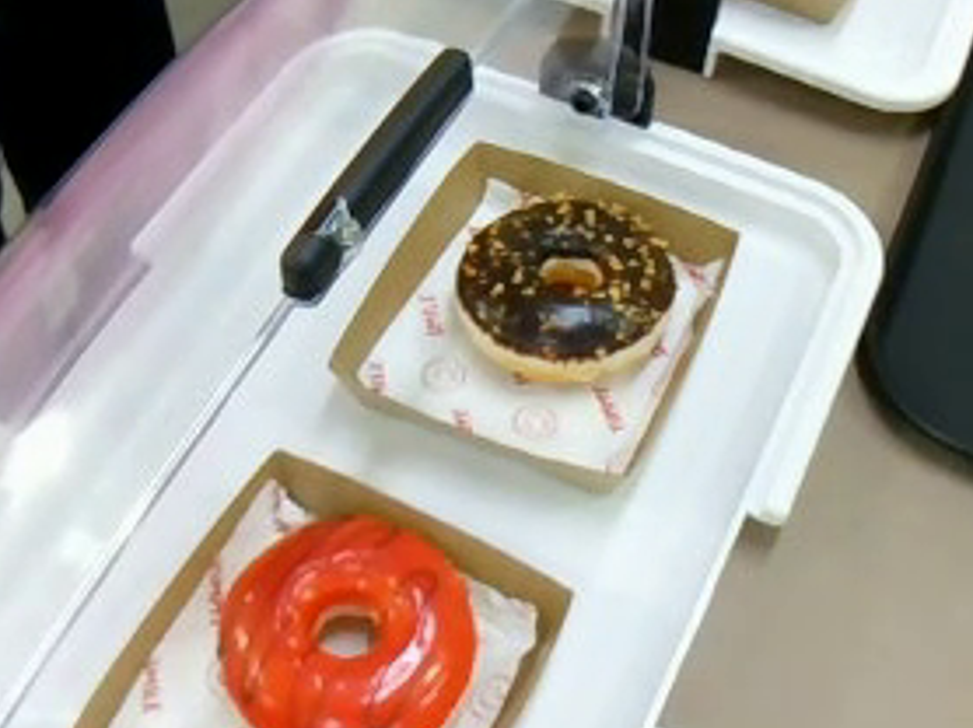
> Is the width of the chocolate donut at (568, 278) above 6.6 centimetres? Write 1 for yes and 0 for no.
1
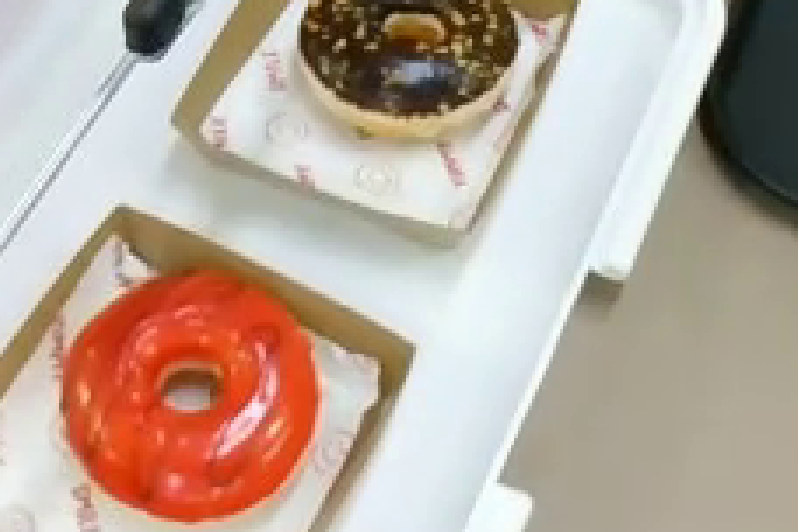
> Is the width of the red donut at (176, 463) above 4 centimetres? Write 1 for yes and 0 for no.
1
